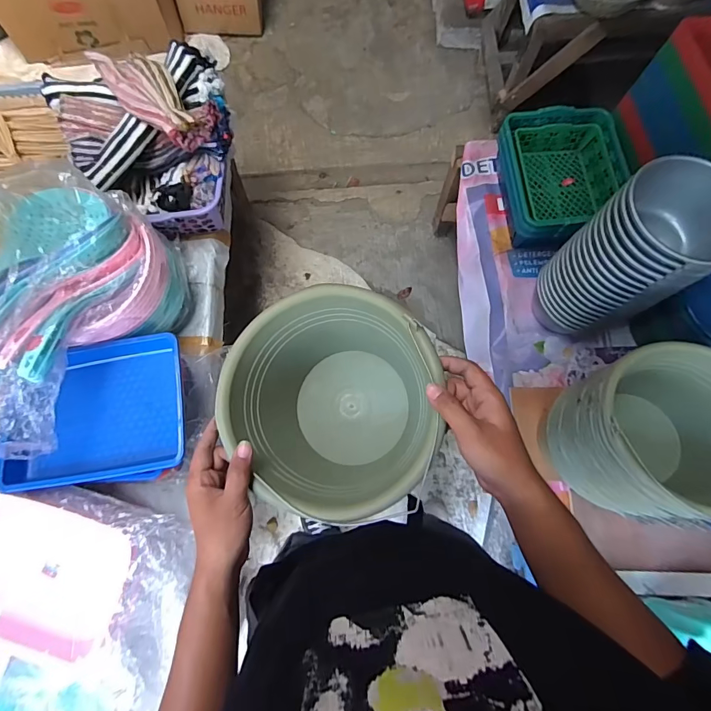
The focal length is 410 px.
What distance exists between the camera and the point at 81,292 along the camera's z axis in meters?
0.722

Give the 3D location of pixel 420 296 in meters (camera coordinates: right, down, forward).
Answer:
(0.239, -0.225, 1.528)

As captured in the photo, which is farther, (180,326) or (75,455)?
(180,326)

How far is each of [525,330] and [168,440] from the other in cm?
85.8

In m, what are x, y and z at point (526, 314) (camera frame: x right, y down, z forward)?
(0.428, -0.108, 1.048)

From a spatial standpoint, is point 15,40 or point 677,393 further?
point 15,40

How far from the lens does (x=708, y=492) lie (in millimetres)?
721

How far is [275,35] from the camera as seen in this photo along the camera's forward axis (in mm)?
1749

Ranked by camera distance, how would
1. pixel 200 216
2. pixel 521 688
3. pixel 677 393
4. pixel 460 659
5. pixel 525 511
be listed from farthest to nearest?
pixel 200 216 → pixel 677 393 → pixel 525 511 → pixel 460 659 → pixel 521 688

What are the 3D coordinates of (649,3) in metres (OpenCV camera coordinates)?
(0.942, -1.138, 1.295)

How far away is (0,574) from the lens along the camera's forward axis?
0.723 metres

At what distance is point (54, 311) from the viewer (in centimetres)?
69.5

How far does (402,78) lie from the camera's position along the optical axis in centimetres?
173.0

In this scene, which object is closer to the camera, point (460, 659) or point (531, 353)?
point (460, 659)

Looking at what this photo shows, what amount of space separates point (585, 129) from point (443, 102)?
2.751ft

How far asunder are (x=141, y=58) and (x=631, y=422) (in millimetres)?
1294

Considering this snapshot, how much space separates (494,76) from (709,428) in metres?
1.516

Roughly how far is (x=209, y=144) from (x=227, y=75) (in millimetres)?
1053

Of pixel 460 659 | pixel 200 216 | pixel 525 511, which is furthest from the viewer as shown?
pixel 200 216

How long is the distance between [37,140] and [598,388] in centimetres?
142.6

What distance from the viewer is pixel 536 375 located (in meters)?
1.019

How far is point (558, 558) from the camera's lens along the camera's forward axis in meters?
0.386

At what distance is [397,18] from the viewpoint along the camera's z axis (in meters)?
1.777
